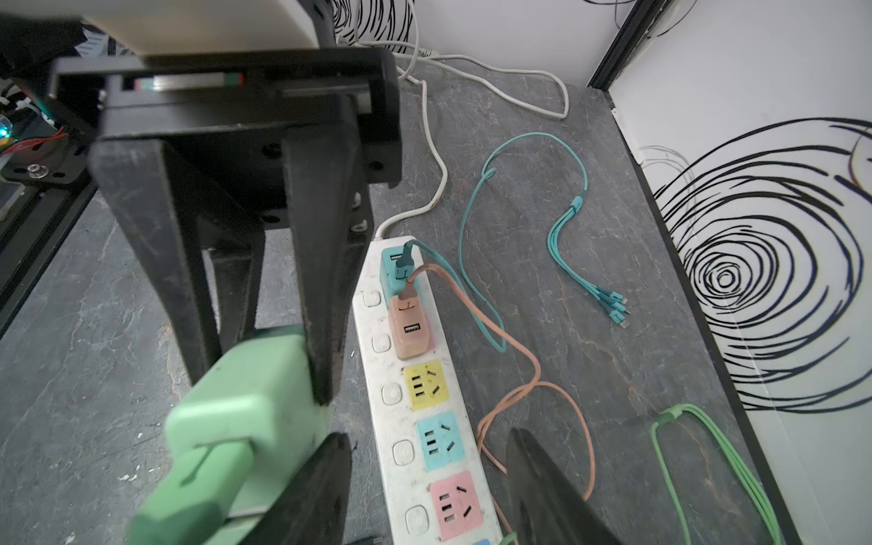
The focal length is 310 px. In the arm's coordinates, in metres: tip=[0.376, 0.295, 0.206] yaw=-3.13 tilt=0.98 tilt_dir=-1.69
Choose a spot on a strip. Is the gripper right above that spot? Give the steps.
Strip: pixel (402, 424)
Where the gripper would land: (387, 448)
Error right in the image ≈ 0.010 m
Error up in the image ≈ 0.016 m
Image right, in the arm's axes = (cos(yaw), sin(yaw)) = (cos(-3.13), sin(-3.13)) = (-1.000, -0.012)
Image up, in the arm's axes = (-sin(yaw), cos(yaw)) = (0.012, -1.000)
Move = error right * image right + error up * image up = 0.010 * (-1.000, -0.012) + 0.016 * (0.012, -1.000) = (-0.010, -0.016) m
New position = tip + move = (0.376, 0.295) + (-0.010, -0.016) = (0.366, 0.279) m
Distance to move = sqrt((-0.010)^2 + (-0.016)^2) = 0.019 m
Lined up (within 0.02 m)? 0.019 < 0.02, so yes
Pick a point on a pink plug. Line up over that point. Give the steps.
Pink plug: pixel (411, 330)
Where the gripper would land: (387, 448)
Error right in the image ≈ 0.009 m
Error up in the image ≈ 0.076 m
Image right, in the arm's axes = (cos(yaw), sin(yaw)) = (cos(-3.13), sin(-3.13)) = (-1.000, -0.012)
Image up, in the arm's axes = (-sin(yaw), cos(yaw)) = (0.012, -1.000)
Move = error right * image right + error up * image up = 0.009 * (-1.000, -0.012) + 0.076 * (0.012, -1.000) = (-0.008, -0.076) m
New position = tip + move = (0.376, 0.295) + (-0.008, -0.076) = (0.368, 0.219) m
Distance to move = sqrt((-0.008)^2 + (-0.076)^2) = 0.076 m
Lined up before moving (within 0.02 m)? 0.076 >= 0.02, so no
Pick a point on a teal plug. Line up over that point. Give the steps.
Teal plug: pixel (393, 270)
Where the gripper would land: (387, 448)
Error right in the image ≈ -0.008 m
Error up in the image ≈ 0.123 m
Image right, in the arm's axes = (cos(yaw), sin(yaw)) = (cos(-3.13), sin(-3.13)) = (-1.000, -0.012)
Image up, in the arm's axes = (-sin(yaw), cos(yaw)) = (0.012, -1.000)
Move = error right * image right + error up * image up = -0.008 * (-1.000, -0.012) + 0.123 * (0.012, -1.000) = (0.009, -0.123) m
New position = tip + move = (0.376, 0.295) + (0.009, -0.123) = (0.385, 0.172) m
Distance to move = sqrt(0.009^2 + (-0.123)^2) = 0.123 m
Lined up before moving (within 0.02 m)? 0.123 >= 0.02, so no
